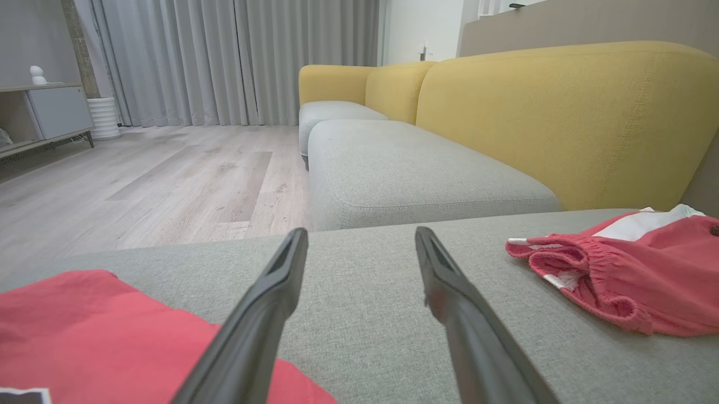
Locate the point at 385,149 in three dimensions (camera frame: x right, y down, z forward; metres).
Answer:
(0.074, -0.190, 0.802)

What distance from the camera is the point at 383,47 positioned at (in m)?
3.024

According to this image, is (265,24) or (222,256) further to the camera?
(265,24)

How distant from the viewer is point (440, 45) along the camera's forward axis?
182.5cm

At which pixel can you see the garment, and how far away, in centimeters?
(629, 275), 20.2 centimeters

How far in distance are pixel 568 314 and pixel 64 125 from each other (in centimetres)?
287.7

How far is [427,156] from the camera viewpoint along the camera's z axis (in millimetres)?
746

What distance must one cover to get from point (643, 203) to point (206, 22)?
3.715 m

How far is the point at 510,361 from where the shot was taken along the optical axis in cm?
5.8

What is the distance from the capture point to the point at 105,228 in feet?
3.467

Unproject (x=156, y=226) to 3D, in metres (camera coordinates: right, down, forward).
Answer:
(-0.817, 0.048, 1.087)

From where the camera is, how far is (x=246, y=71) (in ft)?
10.024

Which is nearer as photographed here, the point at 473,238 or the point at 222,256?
the point at 222,256

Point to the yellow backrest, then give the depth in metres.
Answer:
(562, 117), 0.677 metres

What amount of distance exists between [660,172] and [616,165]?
11.3cm

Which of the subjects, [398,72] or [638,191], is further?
[398,72]

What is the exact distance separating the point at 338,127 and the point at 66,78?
277.7cm

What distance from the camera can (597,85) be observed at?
0.593 meters

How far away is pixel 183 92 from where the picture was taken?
9.882ft
